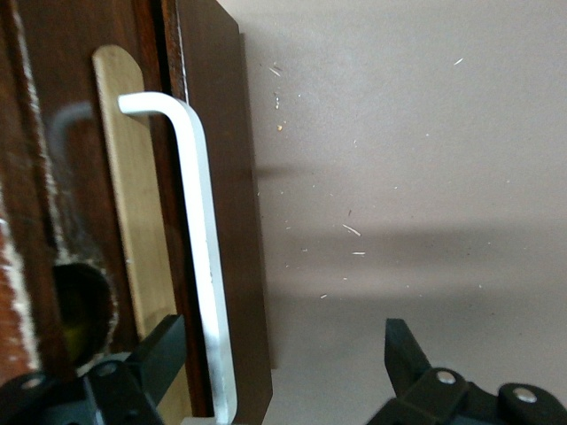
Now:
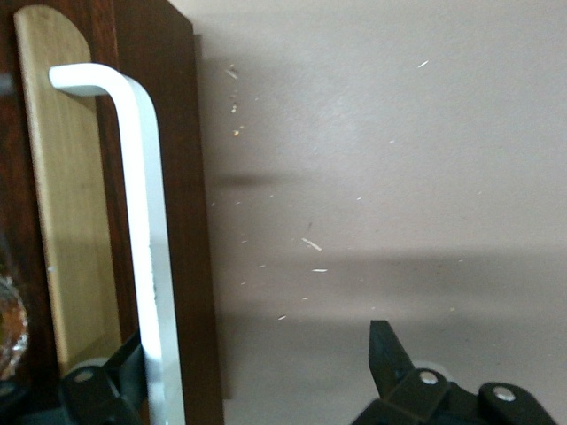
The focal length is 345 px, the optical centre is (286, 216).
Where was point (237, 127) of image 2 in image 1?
[281, 121]
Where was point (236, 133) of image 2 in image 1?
[279, 127]
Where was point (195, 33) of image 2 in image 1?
[240, 32]
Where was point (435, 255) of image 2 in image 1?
[466, 238]
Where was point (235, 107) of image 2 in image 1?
[278, 103]
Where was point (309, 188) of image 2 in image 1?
[349, 178]
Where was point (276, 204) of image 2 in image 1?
[318, 193]
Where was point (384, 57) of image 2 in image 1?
[421, 55]
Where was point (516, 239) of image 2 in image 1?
[541, 223]
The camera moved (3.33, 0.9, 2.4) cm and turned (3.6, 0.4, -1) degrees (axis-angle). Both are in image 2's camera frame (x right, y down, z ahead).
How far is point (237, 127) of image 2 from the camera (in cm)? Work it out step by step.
In image 1: (281, 121)
Lens distortion: small
Corrected for the turn = (281, 121) rotated by (-3.6, -0.4, 1) degrees = (280, 144)
Parallax in x = 280 - 237 = 43 px
Pixels from centre = 280 - 286 = -6 px
Depth = (focal length * move right - pixels from centre * move ahead) / parallax = (345 * 3.33 - (-6) * 2.4) / 43 = (1148.85 - (-14.4)) / 43 = 1163.25 / 43 = 27.1 cm
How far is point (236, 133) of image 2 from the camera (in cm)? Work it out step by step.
In image 1: (279, 127)
Lens distortion: small
Corrected for the turn = (279, 127) rotated by (-3.6, -0.4, 1) degrees = (278, 150)
Parallax in x = 278 - 236 = 42 px
Pixels from centre = 278 - 286 = -8 px
Depth = (focal length * move right - pixels from centre * move ahead) / parallax = (345 * 3.33 - (-8) * 2.4) / 42 = (1148.85 - (-19.2)) / 42 = 1168.05 / 42 = 27.8 cm
